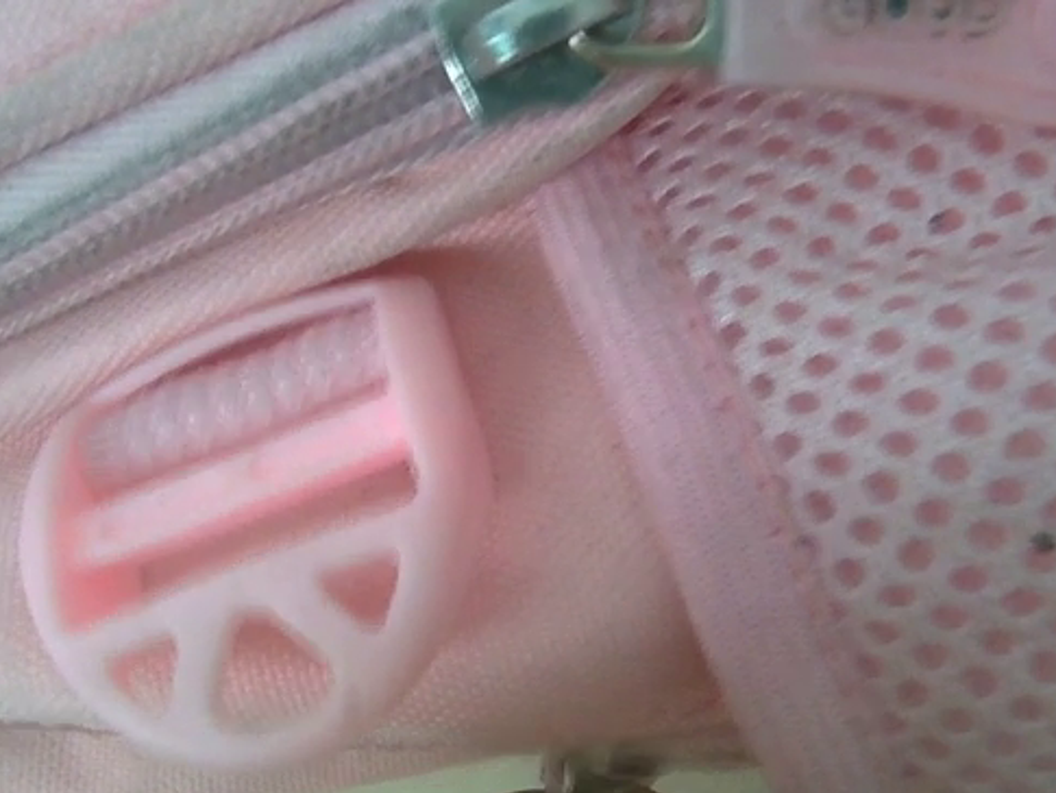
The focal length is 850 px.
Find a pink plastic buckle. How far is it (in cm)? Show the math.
Position in the image: (281, 478)
Edges: (193, 338), (335, 744)
Apparent size = √((335 − 193)² + (744 − 338)²) = 430 px
Actual size ≈ 4.5 cm
Distance from the camera = focal length × actual size ÷ apparent size = 850 × 4.5 ÷ 430 = 8.9 cm
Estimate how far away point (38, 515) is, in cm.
8.9
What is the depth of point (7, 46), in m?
0.08
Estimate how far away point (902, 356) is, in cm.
7.6
